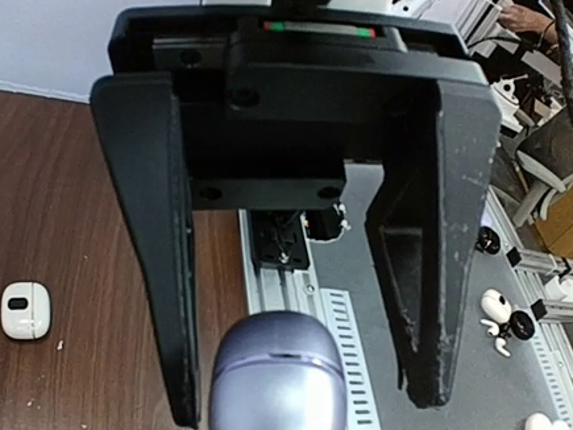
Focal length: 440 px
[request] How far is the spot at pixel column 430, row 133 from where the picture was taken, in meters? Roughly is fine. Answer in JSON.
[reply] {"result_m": 0.11}
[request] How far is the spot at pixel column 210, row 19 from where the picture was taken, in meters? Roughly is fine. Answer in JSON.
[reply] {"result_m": 0.11}
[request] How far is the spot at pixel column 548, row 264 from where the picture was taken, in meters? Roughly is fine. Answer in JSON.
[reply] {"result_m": 0.75}
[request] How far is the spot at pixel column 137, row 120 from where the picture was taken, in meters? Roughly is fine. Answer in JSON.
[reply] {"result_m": 0.09}
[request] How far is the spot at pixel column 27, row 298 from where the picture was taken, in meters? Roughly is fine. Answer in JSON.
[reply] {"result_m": 0.34}
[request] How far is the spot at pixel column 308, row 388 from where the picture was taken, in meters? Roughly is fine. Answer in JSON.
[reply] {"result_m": 0.07}
